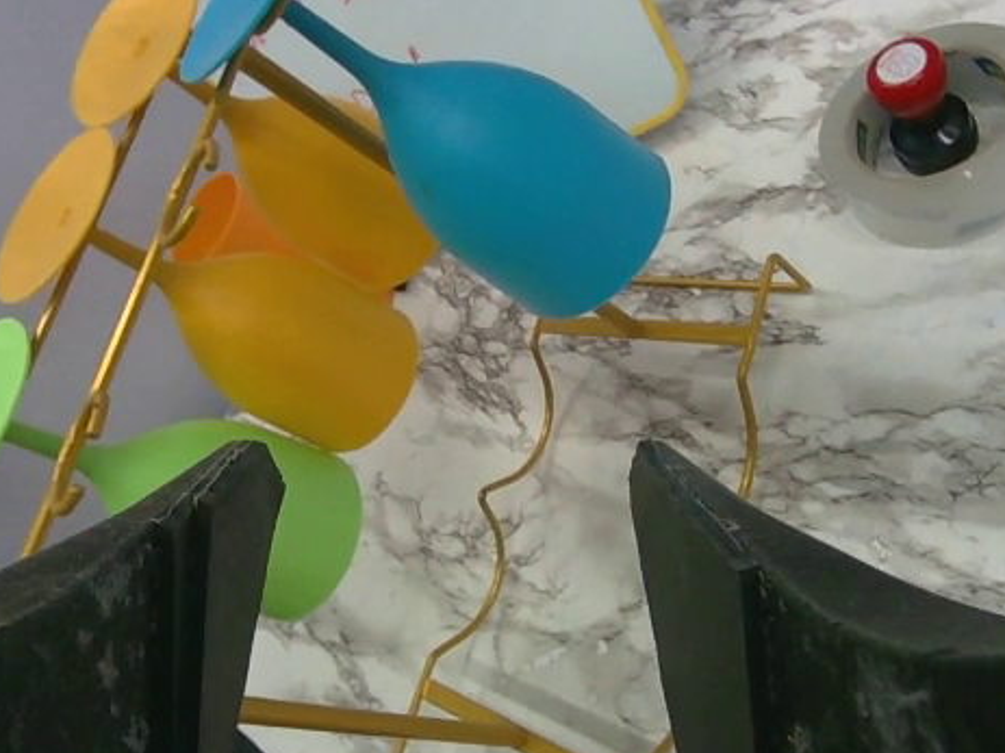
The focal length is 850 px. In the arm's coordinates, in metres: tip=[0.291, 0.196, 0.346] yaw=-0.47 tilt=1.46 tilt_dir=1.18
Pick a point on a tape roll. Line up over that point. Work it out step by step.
Tape roll: pixel (999, 68)
Spot straight below the gripper: (938, 709)
Error right in the image ≈ 0.119 m
Error up in the image ≈ 0.278 m
Image right, in the arm's axes = (cos(yaw), sin(yaw)) = (cos(-0.47), sin(-0.47)) = (0.892, -0.453)
Image up, in the arm's axes = (-sin(yaw), cos(yaw)) = (0.453, 0.892)
Move = error right × image right + error up × image up = 0.119 × (0.892, -0.453) + 0.278 × (0.453, 0.892) = (0.232, 0.194) m
Target = tip + move = (0.291, 0.196) + (0.232, 0.194) = (0.523, 0.390) m
Length of the move = √(0.232² + 0.194²) = 0.302 m
Lined up already (within 0.02 m)? 0.302 ≥ 0.02, so no
